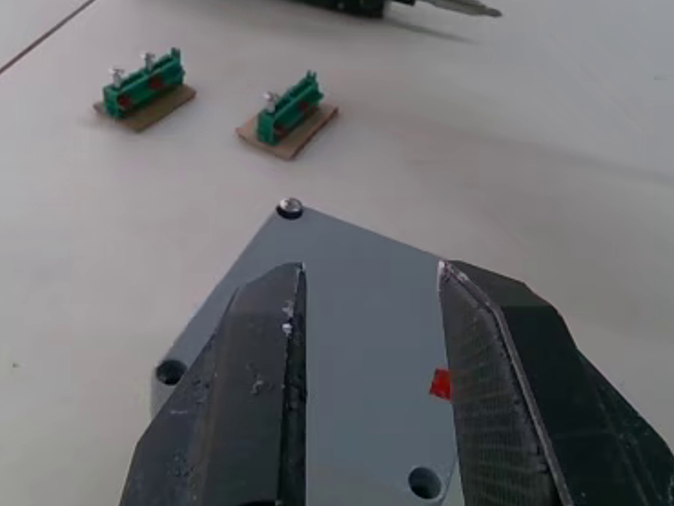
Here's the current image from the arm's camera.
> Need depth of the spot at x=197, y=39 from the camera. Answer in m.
0.395 m from the camera.
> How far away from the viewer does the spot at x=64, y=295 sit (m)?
0.257 m, roughly.
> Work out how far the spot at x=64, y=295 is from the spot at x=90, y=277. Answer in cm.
About 1.2 cm, straight-line.
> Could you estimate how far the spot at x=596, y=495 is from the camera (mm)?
About 60 mm.
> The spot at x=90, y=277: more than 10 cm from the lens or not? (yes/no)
Yes.
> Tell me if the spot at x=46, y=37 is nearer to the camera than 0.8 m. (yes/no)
Yes.
